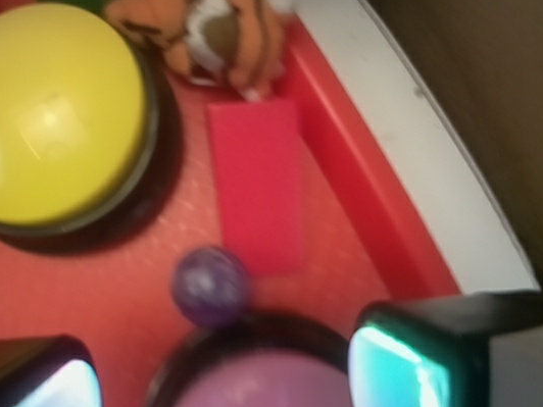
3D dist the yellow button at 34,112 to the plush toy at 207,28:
6 cm
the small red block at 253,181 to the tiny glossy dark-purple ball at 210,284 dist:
4 cm
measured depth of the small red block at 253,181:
11 cm
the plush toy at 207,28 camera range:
10 cm
